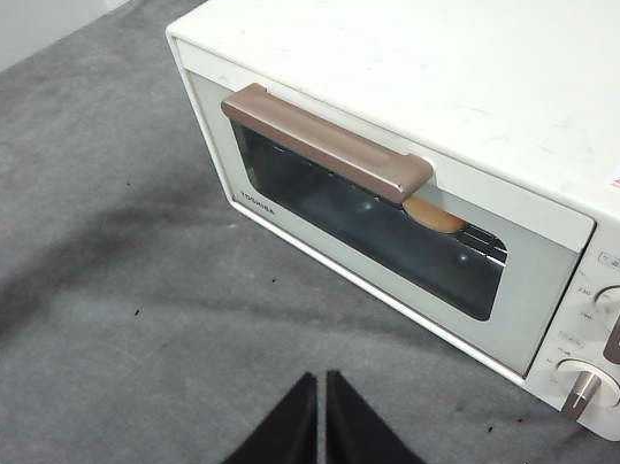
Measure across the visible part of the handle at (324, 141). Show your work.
True span ≈ 2.5 cm
Opposite edges: (314, 162), (333, 124)
Span in the image = √((333 - 314)² + (162 - 124)²) = 42 px
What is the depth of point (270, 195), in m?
0.45
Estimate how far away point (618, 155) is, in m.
0.23
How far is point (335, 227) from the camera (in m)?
0.41
